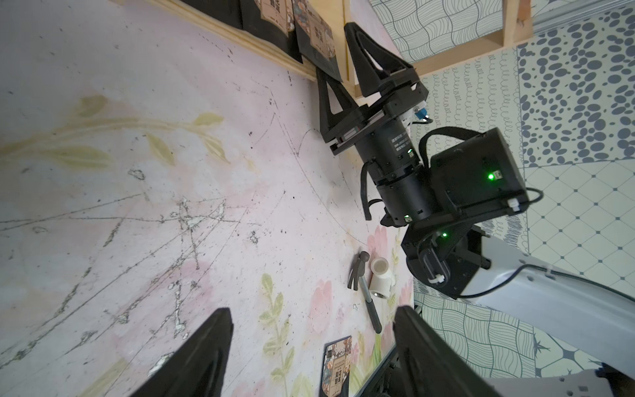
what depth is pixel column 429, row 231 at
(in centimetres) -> 24.1 cm
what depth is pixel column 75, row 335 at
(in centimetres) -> 12.9 cm
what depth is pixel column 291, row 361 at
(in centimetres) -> 26.6 cm
